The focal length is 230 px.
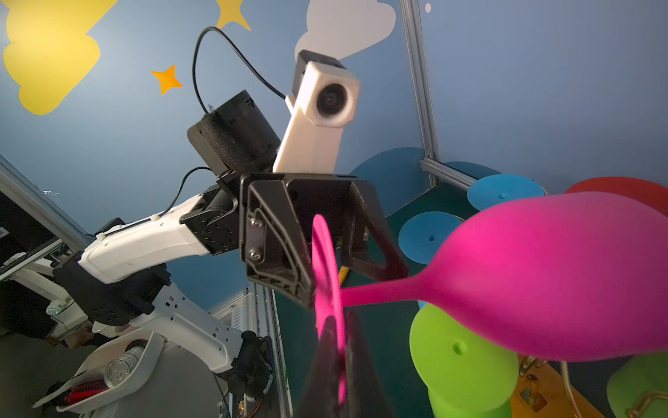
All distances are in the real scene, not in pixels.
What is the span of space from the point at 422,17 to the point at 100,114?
0.868 meters

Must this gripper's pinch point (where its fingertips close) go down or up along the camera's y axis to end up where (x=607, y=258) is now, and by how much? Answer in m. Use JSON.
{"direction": "up", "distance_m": 0.024}

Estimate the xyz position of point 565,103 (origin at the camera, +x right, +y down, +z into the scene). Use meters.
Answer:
(0.453, -0.168, 0.459)

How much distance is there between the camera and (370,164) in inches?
33.02

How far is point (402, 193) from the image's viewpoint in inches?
36.93

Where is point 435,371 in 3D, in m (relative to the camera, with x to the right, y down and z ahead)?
(0.078, 0.129, 0.184)

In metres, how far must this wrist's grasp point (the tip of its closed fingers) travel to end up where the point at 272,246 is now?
0.084

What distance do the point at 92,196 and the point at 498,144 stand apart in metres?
1.079

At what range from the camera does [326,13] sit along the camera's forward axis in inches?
24.49

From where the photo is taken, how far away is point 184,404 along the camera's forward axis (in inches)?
23.73

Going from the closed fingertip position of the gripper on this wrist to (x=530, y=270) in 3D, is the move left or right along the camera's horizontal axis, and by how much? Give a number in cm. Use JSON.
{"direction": "right", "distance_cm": 9.4}

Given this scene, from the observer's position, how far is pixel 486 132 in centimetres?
65.8

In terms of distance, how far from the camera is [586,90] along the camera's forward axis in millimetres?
421

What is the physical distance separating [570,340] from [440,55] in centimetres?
75.0

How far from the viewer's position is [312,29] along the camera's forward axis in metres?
0.625

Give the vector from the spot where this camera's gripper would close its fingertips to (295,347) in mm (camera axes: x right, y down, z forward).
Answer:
(-107, 324, 529)

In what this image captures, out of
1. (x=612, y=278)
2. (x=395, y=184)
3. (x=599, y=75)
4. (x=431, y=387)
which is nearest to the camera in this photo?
(x=612, y=278)

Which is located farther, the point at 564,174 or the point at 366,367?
the point at 564,174

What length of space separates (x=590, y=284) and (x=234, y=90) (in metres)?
0.704

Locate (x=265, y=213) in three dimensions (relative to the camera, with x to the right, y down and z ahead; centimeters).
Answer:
(-4.6, 1.0, 15.4)

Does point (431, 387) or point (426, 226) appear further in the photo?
point (426, 226)

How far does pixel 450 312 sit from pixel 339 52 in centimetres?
69.9

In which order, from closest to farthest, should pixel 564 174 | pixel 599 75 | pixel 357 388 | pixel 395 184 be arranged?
pixel 357 388, pixel 599 75, pixel 564 174, pixel 395 184

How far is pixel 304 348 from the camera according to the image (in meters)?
0.611

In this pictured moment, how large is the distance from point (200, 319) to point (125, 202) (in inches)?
15.91

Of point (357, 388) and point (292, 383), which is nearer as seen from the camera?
point (357, 388)

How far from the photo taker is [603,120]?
0.418 meters
